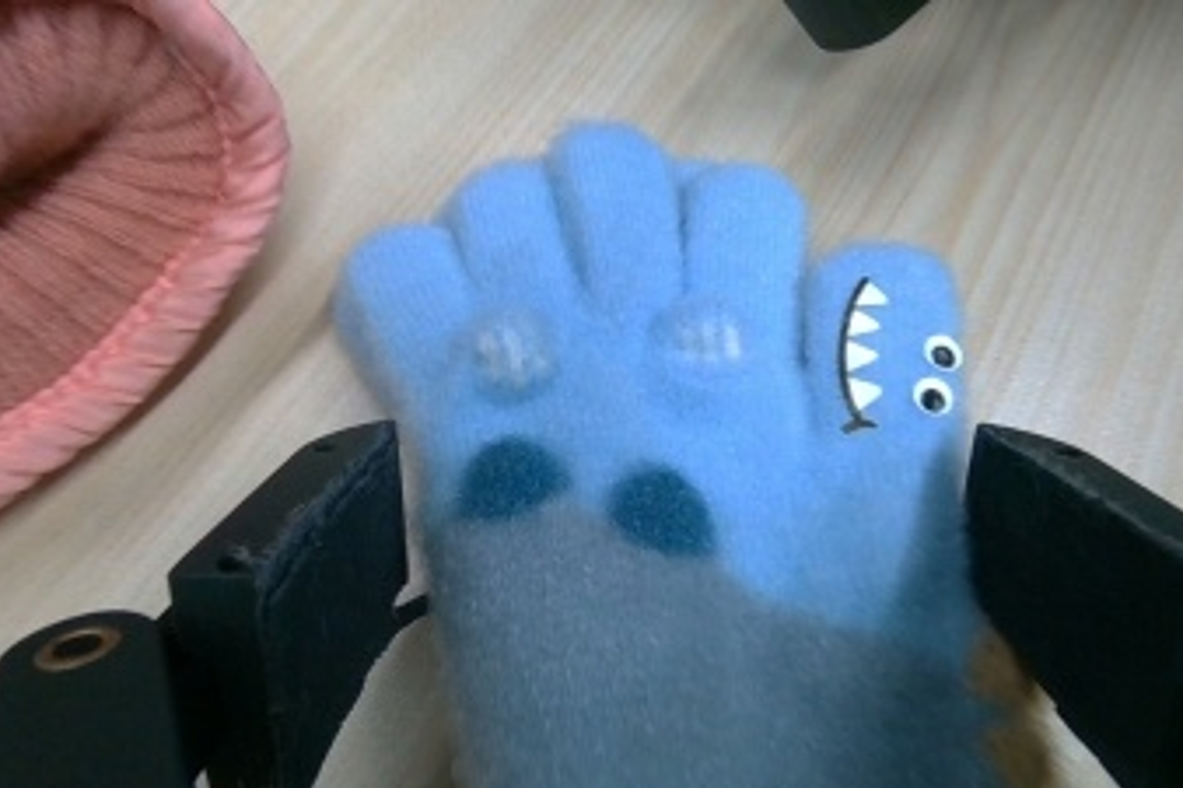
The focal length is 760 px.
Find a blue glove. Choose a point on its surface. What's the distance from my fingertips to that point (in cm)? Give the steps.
Where the fingertips would meet: pixel (685, 464), depth ≈ 11.2 cm
Blue glove: pixel (663, 383), depth ≈ 9.0 cm
Ahead = object depth − fingertip depth = 9.0 − 11.2 = -2.2 cm
Right of the fingertips ≈ -0.5 cm
Down from the fingertips ≈ -1.1 cm
Straight-line distance = √(ahead² + right² + down²) = √((-2.2)² + (-0.5)² + (-1.1)²) = 2.5 cm
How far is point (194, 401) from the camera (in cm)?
12.1
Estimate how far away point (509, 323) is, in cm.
9.3
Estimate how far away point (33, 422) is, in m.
0.105
